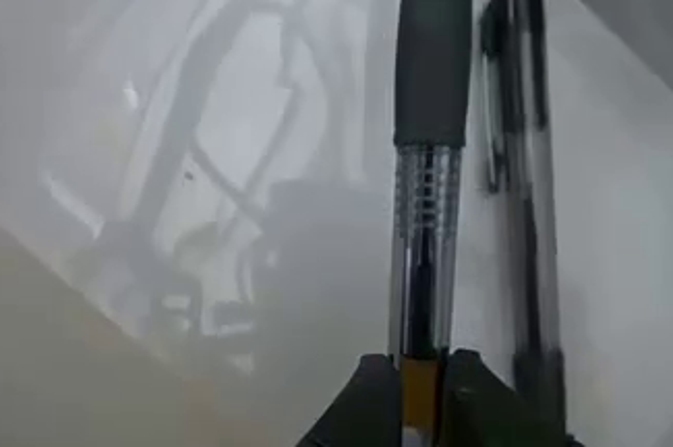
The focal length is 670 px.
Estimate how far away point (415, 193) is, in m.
0.09
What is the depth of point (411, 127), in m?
0.09
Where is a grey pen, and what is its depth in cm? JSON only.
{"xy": [512, 27], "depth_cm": 14.6}
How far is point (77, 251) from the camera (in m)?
0.14
